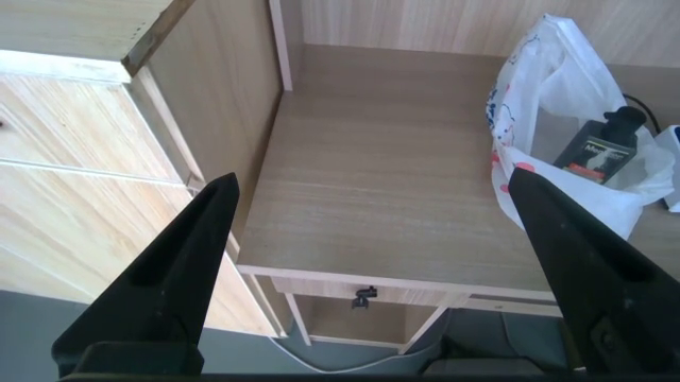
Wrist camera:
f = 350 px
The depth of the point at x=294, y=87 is 0.601m.
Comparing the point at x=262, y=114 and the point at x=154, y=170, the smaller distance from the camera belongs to the point at x=154, y=170.
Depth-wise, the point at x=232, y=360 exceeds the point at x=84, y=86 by 0.734m.
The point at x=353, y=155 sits 0.519m from the camera.
